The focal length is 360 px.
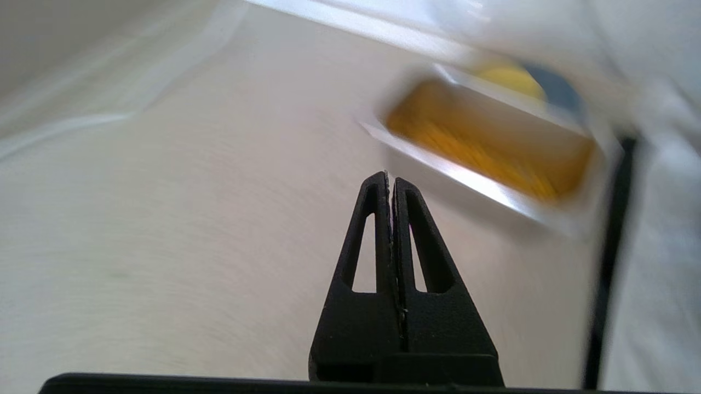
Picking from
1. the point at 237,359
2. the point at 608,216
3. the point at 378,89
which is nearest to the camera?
the point at 237,359

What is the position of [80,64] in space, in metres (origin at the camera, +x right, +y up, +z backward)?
(-0.455, 0.232, -0.588)

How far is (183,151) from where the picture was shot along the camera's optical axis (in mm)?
503

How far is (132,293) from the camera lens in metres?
0.39

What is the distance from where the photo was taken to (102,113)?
553mm

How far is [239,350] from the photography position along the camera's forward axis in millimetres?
349

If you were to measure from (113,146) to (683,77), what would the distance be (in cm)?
85.3

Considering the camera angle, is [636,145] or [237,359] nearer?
[237,359]

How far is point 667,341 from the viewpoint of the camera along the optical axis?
343 mm

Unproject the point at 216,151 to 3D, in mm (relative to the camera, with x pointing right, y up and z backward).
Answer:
(-192, 72, -500)

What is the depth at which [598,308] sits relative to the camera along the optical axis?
36.5cm

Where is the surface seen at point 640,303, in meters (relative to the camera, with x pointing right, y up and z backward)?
(0.298, -0.105, -0.364)

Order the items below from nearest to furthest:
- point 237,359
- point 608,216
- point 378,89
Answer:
point 237,359
point 608,216
point 378,89

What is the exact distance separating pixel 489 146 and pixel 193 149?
1.364 feet

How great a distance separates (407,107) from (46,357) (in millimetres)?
490

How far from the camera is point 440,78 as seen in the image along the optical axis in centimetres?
47.2

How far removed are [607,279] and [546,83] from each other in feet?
1.07

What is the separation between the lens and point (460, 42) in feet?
2.07

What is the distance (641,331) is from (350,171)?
0.36 m

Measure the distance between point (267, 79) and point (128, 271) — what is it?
1.172 ft

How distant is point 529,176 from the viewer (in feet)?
1.46

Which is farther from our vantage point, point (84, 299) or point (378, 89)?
point (378, 89)

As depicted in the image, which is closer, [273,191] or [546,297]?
[546,297]
